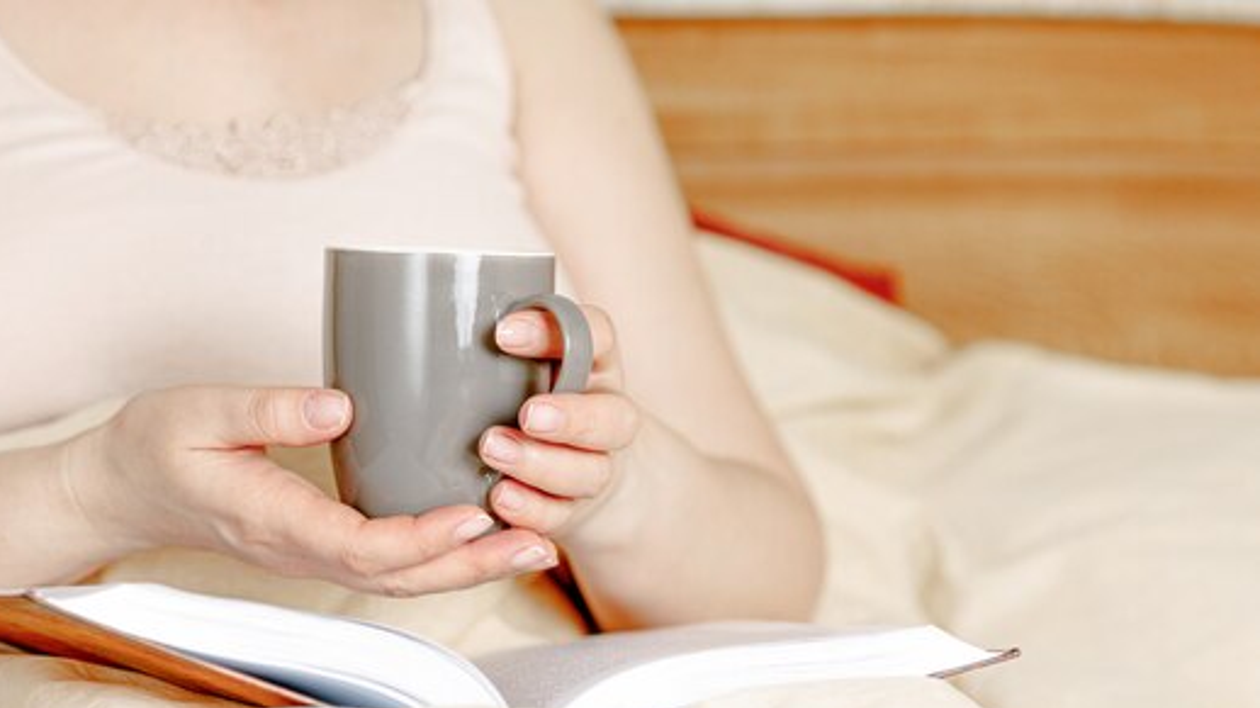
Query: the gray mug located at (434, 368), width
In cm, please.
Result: 10.0 cm or so.
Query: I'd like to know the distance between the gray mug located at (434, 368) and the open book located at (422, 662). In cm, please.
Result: About 11.2 cm apart.
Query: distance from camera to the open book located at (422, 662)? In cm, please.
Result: About 120.9 cm.
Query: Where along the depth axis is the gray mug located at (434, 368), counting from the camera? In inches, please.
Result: That's 48.7 in.
